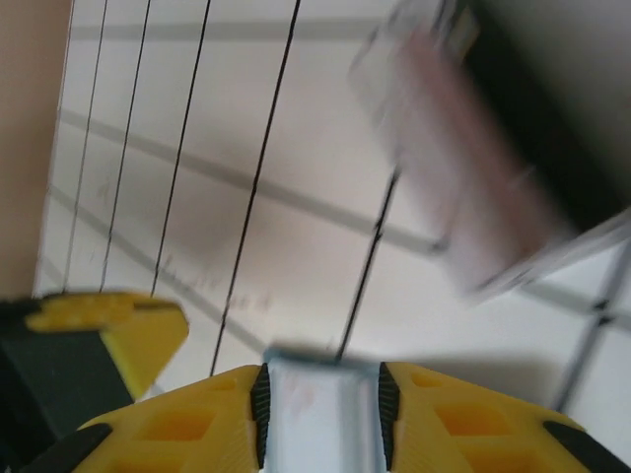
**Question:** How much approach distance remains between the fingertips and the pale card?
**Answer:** 7.7 cm

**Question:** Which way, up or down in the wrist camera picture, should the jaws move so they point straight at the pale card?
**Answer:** down

